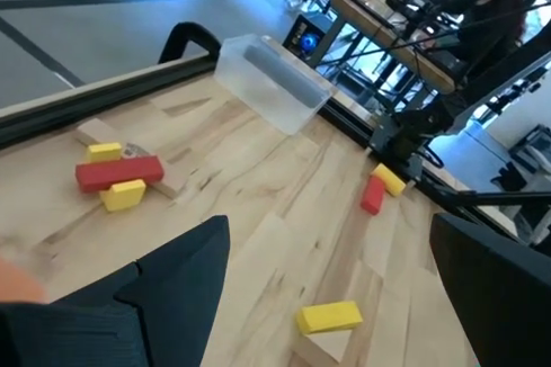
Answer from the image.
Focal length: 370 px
Nudging the red block @ 101,175 sideways with fingers on its left side in the camera's view: toward the gripper or away from the gripper?
toward the gripper
To stop the red block @ 101,175 from being pushed sideways into the yellow block @ 331,316, which side of the red block @ 101,175 should a stopper go on, left or right, as the camera sees it?
right
If y counts upward from the bottom of the image, does min(y of the yellow block @ 331,316, y of the red block @ 101,175) equal the y of the yellow block @ 331,316?
yes
